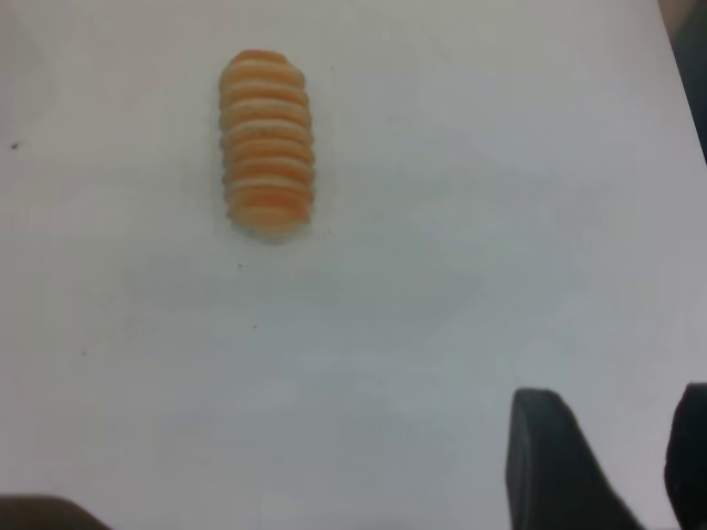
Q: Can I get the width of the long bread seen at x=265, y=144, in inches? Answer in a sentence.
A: The long bread seen at x=265, y=144 has a width of 2.5 inches.
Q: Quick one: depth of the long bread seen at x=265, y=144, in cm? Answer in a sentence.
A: The long bread seen at x=265, y=144 is at a depth of 44.7 centimetres.
